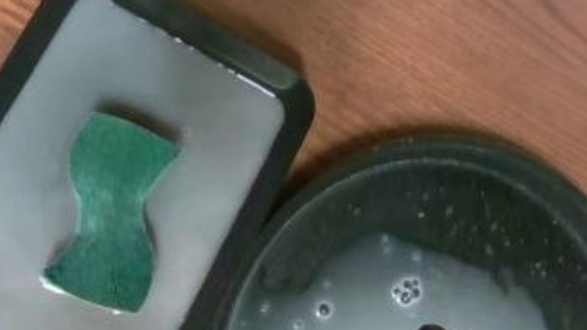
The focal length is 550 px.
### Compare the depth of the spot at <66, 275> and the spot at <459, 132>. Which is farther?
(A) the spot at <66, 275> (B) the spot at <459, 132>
(B)

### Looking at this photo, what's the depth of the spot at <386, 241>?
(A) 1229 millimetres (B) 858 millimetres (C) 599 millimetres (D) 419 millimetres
(D)

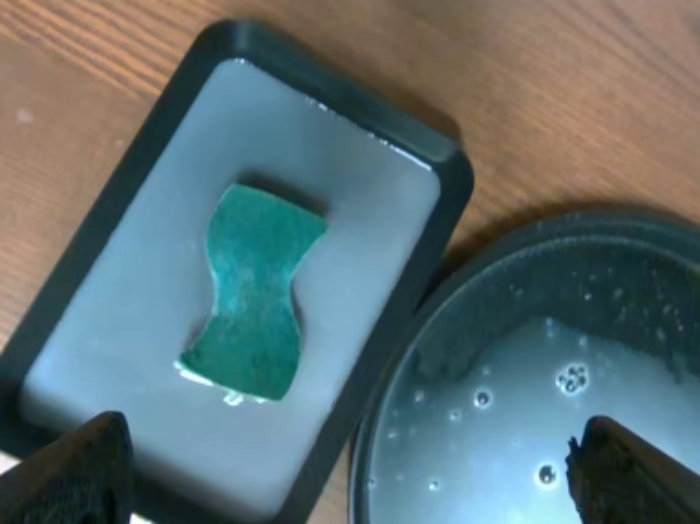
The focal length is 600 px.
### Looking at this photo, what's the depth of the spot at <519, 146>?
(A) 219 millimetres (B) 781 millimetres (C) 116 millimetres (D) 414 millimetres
(D)

